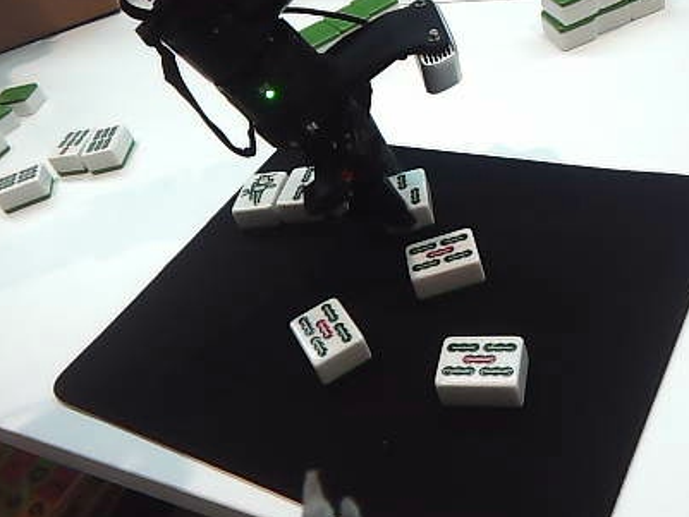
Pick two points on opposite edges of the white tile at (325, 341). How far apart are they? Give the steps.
Physical size ≈ 3.2 cm
Edges: (306, 353), (355, 325)
Size in the image = √((355 − 306)² + (353 − 325)²) = 56 px
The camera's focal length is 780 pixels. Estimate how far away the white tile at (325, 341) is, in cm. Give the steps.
Depth = focal length × physical size ÷ size in the image = 780 × 3.2 ÷ 56 = 44.6 cm
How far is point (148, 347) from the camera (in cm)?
51.7
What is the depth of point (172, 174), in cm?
68.5
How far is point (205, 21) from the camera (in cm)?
41.2
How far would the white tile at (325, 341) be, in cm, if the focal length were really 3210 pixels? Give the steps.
Depth = focal length × physical size ÷ size in the image = 3210 × 3.2 ÷ 56 = 183.4 cm
